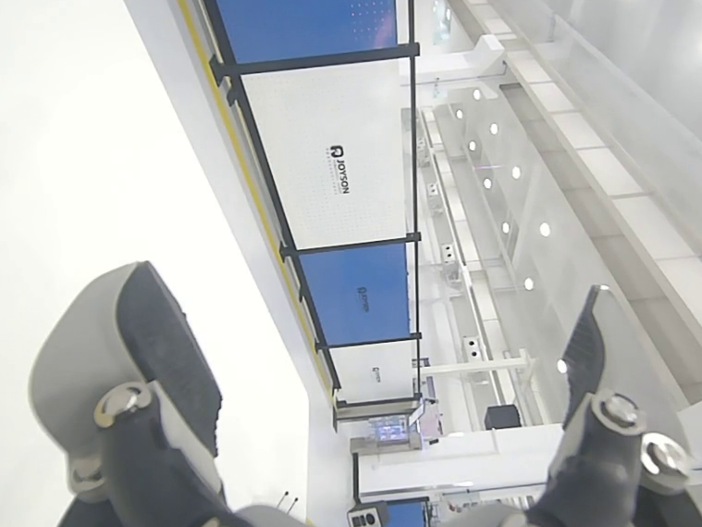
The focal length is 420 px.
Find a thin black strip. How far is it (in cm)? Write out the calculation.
Location: (411, 49)
Opposite edges: (214, 71), (419, 49)
Size in the image = √((419 - 214)² + (71 - 49)²) = 206 px
True size ≈ 104.8 cm
Depth = focal length × true size / size in the image = 420 × 104.8 / 206 = 213.7 cm
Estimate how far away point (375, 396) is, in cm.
441.8
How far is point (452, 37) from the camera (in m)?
6.69
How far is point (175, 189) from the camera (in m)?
0.46
